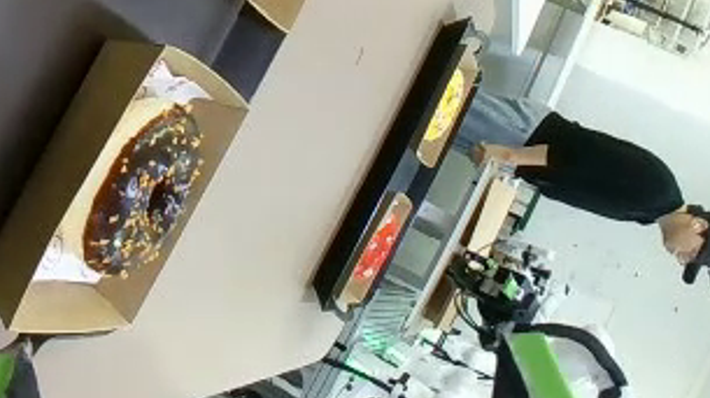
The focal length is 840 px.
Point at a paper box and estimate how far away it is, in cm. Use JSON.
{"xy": [73, 296], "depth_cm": 41.7}
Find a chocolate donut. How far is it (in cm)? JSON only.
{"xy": [136, 212], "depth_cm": 40.2}
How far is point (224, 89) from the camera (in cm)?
44.6
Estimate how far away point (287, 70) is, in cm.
60.0
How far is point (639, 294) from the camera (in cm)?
487.7
